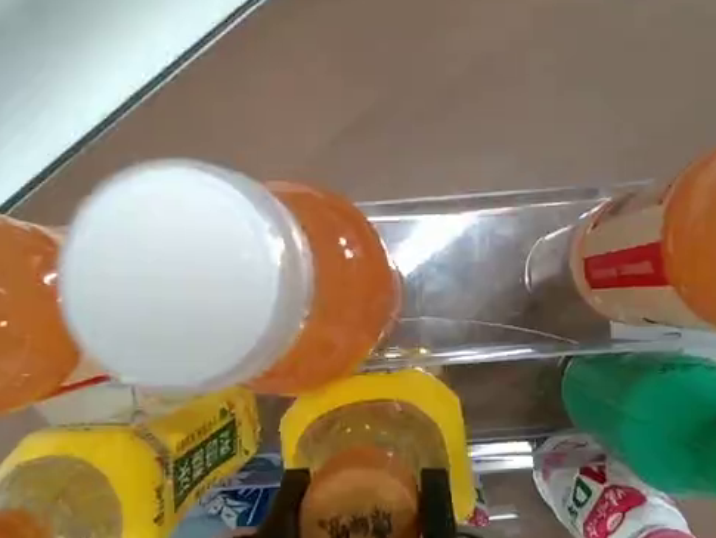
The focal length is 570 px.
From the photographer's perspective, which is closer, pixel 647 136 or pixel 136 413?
pixel 136 413

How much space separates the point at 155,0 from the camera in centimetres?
51.4

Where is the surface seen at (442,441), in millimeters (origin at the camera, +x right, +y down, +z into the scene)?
(25, 52, 169)

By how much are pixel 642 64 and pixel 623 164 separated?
8.6 cm

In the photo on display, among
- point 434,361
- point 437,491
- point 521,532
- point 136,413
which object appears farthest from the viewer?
point 521,532

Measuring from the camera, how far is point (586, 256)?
0.828 feet

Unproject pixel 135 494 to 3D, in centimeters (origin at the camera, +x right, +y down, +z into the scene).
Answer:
(-8.3, 8.4, 21.5)

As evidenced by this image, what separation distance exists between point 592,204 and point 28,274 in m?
0.230

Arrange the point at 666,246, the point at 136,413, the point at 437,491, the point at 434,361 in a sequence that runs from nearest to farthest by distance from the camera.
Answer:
the point at 437,491 → the point at 666,246 → the point at 136,413 → the point at 434,361

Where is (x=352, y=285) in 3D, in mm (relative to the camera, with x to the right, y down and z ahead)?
(-1, 4, 145)

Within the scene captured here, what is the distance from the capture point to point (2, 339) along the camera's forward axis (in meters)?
0.166

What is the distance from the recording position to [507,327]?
278 millimetres

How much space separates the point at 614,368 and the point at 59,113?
0.489 m

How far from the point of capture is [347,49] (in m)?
0.490

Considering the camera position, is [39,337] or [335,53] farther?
[335,53]

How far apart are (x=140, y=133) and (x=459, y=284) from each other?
34.8cm

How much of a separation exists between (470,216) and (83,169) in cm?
37.6

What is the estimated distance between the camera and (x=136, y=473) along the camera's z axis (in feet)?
0.716

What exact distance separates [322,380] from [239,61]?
41.0cm

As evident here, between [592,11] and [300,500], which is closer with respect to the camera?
[300,500]

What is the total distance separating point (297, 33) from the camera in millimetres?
496

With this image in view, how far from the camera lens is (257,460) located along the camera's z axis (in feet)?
1.310

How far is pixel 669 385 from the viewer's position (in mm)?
239
